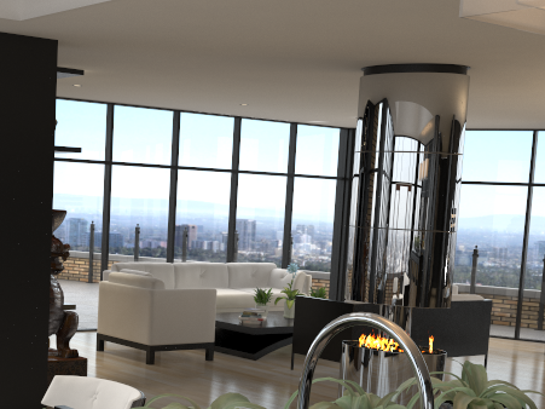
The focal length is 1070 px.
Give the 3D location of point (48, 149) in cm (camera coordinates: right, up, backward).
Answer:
(-163, 40, -779)

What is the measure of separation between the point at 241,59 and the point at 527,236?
700 centimetres

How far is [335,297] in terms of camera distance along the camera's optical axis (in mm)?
15472

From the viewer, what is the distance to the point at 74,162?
41.3ft

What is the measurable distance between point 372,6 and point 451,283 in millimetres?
3028

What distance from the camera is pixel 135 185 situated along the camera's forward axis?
13180 mm

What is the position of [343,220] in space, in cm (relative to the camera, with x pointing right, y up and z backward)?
(100, -25, -1545)

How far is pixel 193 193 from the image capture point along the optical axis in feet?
45.2

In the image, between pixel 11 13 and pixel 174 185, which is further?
pixel 174 185

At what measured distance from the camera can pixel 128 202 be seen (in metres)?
13.1

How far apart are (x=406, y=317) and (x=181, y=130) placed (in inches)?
226

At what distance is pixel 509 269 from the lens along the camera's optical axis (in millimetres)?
14503

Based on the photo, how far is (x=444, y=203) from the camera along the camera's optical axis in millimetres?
8408

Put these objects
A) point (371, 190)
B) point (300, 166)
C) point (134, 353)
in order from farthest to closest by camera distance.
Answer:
point (300, 166) → point (134, 353) → point (371, 190)

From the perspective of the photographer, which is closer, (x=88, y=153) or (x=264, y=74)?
(x=264, y=74)

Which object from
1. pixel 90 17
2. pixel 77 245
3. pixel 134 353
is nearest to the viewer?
pixel 90 17

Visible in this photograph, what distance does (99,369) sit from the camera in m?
9.91

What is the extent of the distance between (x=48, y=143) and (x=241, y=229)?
6.69 meters

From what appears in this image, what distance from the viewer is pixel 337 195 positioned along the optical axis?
15.5 metres

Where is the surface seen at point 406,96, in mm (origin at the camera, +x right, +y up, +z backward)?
(1006, 804, -8450)

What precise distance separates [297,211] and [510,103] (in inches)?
174

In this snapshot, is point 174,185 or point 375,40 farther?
point 174,185

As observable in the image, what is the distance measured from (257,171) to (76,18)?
7713 mm
